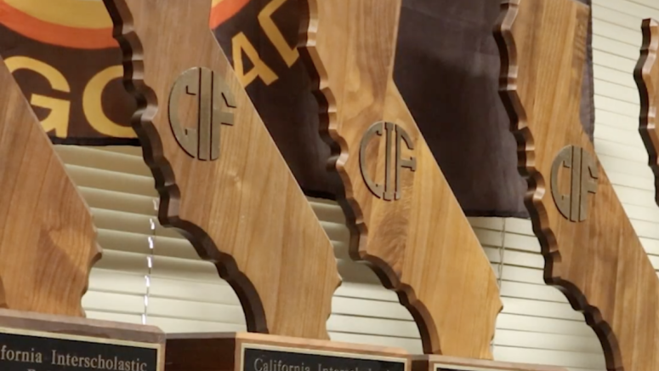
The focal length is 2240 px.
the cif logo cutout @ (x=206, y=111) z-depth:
166 centimetres.
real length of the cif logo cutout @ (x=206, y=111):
7 centimetres.
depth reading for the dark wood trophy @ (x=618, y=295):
197 centimetres.
